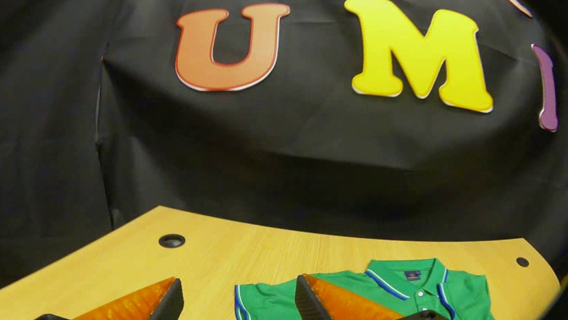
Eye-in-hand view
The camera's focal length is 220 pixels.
Verify: the surface at (214, 308) has smaller depth from the camera than the surface at (375, 249). Return a boolean. True
camera to the surface at (234, 171) distance pls
Use a full sentence. The distance between the lens and the surface at (234, 171) is 54.6 centimetres.
what is distance of the surface at (386, 148) to the camera
Use a full sentence. Along the camera's viewing axis, the surface at (386, 148) is 45.6 centimetres out.
